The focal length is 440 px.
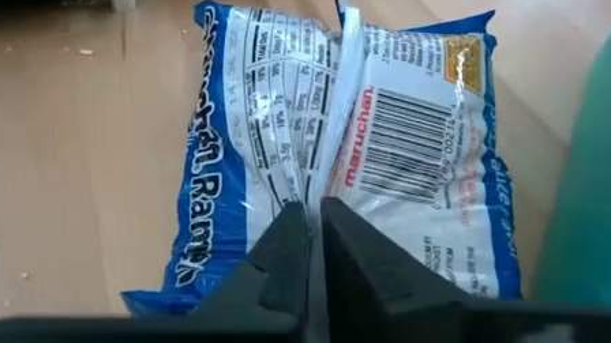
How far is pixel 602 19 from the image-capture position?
0.18 m

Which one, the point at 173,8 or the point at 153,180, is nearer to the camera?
the point at 153,180

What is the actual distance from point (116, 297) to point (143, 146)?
0.04 metres

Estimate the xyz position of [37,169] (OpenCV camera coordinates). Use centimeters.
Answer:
(-7.4, 0.0, 11.5)

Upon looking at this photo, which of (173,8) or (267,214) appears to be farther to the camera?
(173,8)

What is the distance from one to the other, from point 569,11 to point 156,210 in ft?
0.59

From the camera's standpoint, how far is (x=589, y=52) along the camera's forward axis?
0.17 m

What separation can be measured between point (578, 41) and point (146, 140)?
0.16m

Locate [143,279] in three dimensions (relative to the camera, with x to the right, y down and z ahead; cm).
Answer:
(-4.0, 2.7, 10.6)

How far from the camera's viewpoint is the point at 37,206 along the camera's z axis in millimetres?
110

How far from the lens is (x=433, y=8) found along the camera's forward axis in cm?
17.9

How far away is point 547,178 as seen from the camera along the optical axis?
0.456 ft

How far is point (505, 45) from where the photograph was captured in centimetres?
17.0

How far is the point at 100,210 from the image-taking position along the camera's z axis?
11.2 centimetres

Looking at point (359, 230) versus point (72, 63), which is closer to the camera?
point (359, 230)

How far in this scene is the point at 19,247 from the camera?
4.08 inches

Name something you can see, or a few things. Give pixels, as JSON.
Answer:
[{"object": "blue noodle packet", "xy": [341, 147]}]

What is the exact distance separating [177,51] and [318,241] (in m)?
0.09
